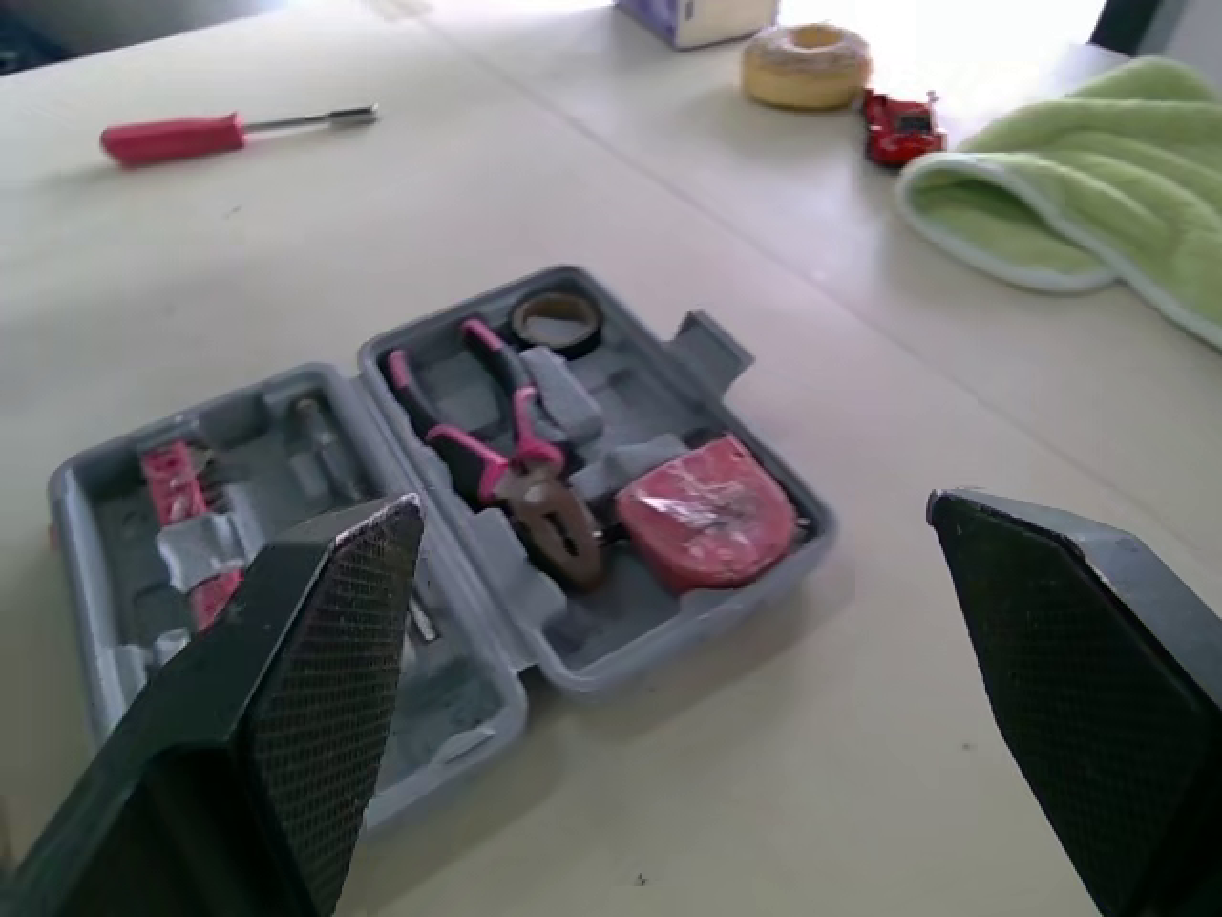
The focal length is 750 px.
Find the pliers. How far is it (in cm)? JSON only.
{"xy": [524, 482], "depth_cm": 28.8}
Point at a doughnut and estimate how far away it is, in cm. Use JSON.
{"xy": [795, 65], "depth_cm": 49.5}
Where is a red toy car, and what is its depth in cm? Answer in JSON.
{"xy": [902, 128], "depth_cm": 46.1}
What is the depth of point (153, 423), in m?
0.308
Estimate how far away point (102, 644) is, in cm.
24.9
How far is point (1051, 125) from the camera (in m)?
0.449
